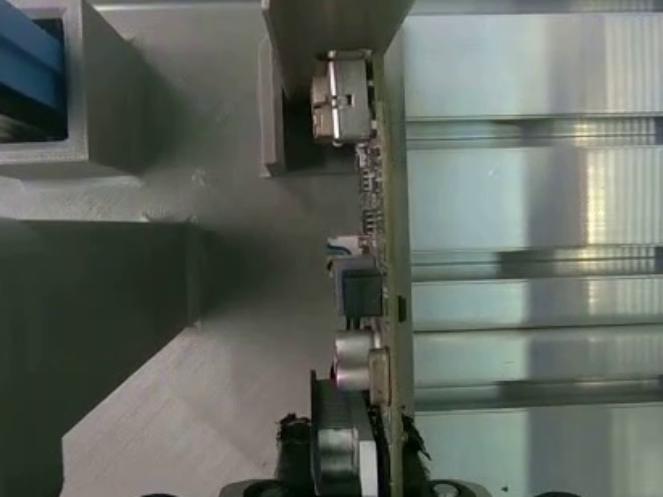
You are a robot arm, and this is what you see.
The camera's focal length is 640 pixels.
Operator: Give the depth of the holder block at pixel (x=2, y=376) relative to the camera.
(A) 2.6 cm (B) 5.0 cm
Robot: (B) 5.0 cm
Operator: Please report the distance between the lens and pixel (x=341, y=239).
(A) 53.0 cm (B) 17.7 cm (C) 10.2 cm (D) 30.6 cm
Robot: (B) 17.7 cm
Operator: How far does pixel (x=655, y=126) lie from the point of view of this shot?
(A) 19.3 cm (B) 13.1 cm
Robot: (A) 19.3 cm
